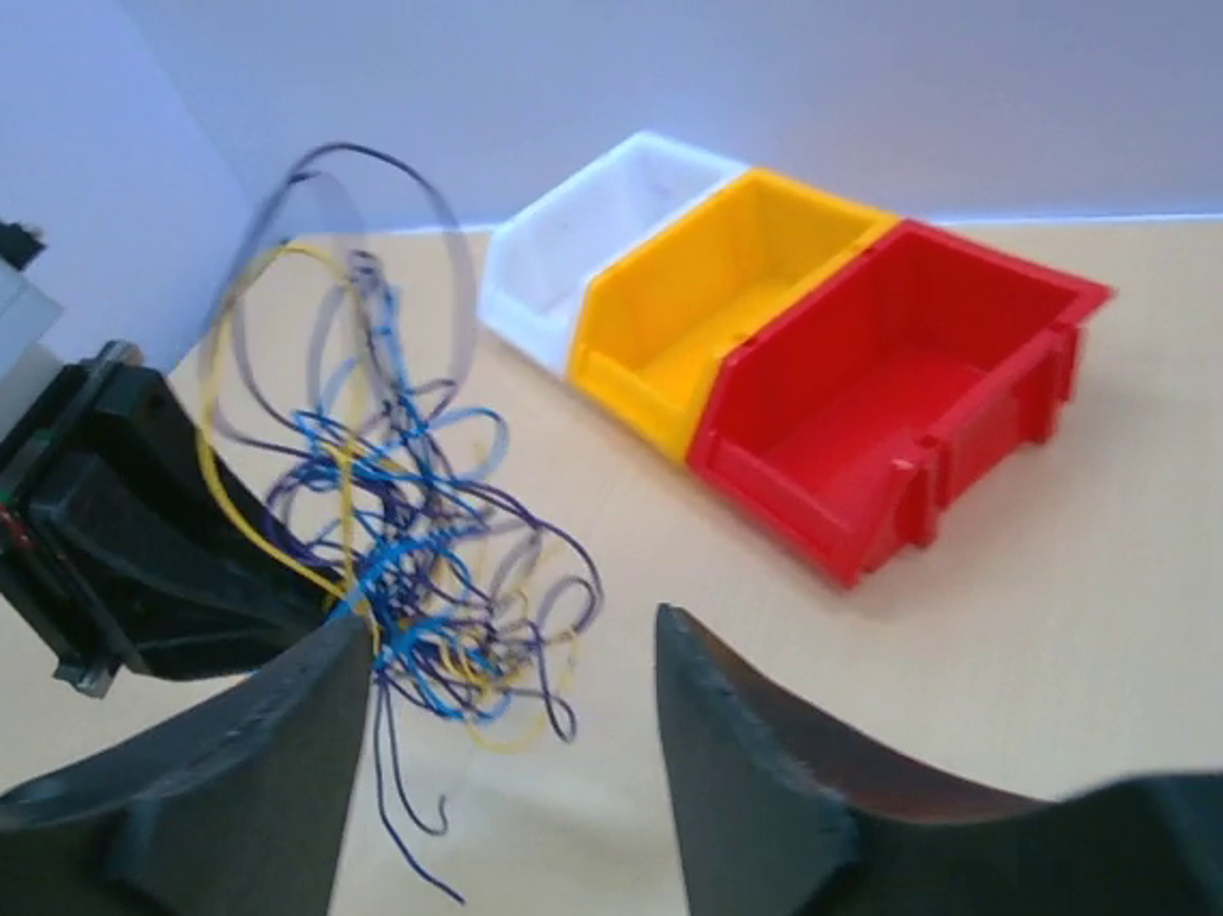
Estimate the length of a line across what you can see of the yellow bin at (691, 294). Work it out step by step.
Real size ≈ 18.1 cm
Edge pixels: (606, 406), (803, 185)
Apparent size = √((803 − 606)² + (406 − 185)²) = 296 px
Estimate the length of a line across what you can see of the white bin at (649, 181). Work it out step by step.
Real size ≈ 19.1 cm
Edge pixels: (500, 335), (672, 140)
Apparent size = √((672 − 500)² + (335 − 140)²) = 260 px
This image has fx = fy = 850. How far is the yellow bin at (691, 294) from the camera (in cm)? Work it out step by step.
Distance from the camera = focal length × real size ÷ apparent size = 850 × 18.1 ÷ 296 = 52.0 cm
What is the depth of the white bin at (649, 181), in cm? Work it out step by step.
Distance from the camera = focal length × real size ÷ apparent size = 850 × 19.1 ÷ 260 = 62.4 cm
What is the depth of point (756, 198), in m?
0.54
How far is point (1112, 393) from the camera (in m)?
0.44
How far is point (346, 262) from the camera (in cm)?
82.6
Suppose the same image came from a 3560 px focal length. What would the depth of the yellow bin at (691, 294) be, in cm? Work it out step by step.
Distance from the camera = focal length × real size ÷ apparent size = 3560 × 18.1 ÷ 296 = 217.7 cm
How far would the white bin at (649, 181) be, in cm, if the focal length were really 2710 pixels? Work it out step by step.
Distance from the camera = focal length × real size ÷ apparent size = 2710 × 19.1 ÷ 260 = 199.1 cm
